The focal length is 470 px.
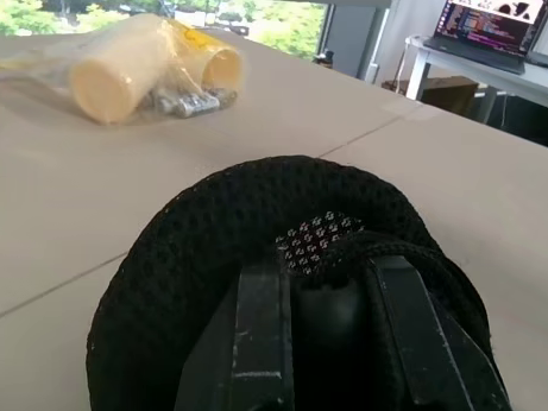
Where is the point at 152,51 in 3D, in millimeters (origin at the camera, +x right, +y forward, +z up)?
(-99, 387, 125)

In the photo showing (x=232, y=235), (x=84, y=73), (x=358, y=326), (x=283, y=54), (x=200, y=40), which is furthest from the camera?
(x=283, y=54)

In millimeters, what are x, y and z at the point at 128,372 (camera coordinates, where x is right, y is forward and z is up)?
(-27, 87, -31)

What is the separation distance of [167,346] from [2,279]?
6.19 inches

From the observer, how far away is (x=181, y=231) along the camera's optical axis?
9.1 cm

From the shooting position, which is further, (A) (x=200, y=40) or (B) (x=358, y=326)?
(A) (x=200, y=40)

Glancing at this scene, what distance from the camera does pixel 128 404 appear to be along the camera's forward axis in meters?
0.087

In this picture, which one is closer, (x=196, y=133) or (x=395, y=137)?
(x=196, y=133)

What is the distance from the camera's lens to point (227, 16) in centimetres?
104.6

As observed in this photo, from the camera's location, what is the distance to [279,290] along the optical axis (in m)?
0.072

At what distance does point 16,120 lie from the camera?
13.54 inches

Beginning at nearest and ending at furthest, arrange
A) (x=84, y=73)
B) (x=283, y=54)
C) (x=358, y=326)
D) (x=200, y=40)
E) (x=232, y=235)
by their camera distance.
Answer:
(x=358, y=326) → (x=232, y=235) → (x=84, y=73) → (x=200, y=40) → (x=283, y=54)

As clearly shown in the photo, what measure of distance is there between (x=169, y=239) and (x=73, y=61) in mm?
308

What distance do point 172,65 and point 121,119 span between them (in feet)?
0.246

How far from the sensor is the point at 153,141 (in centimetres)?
36.1

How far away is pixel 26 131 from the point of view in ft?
1.093

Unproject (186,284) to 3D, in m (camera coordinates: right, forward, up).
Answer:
(-0.017, 0.089, -0.015)

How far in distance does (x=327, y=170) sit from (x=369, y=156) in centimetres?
33.6

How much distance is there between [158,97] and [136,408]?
0.349m

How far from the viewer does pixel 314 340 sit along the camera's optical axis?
7.2 centimetres

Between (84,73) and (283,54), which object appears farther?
(283,54)

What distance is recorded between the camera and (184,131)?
0.391 meters
